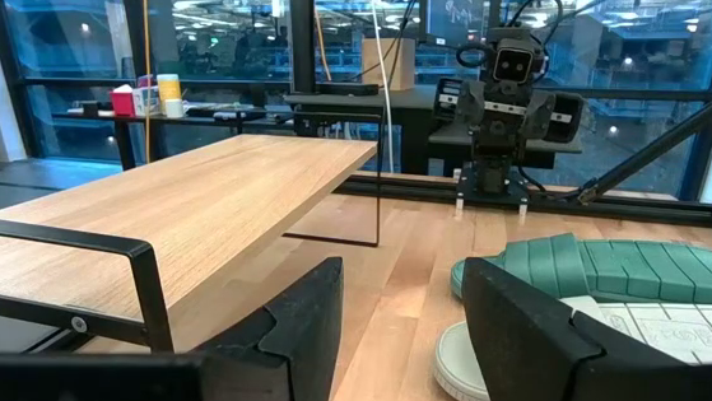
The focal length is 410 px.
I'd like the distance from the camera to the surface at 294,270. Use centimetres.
52.1
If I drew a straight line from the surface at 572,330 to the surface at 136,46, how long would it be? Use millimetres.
4078
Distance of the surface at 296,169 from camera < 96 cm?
Yes
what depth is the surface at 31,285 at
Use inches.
7.8
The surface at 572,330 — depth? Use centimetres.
6.4
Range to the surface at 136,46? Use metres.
3.462
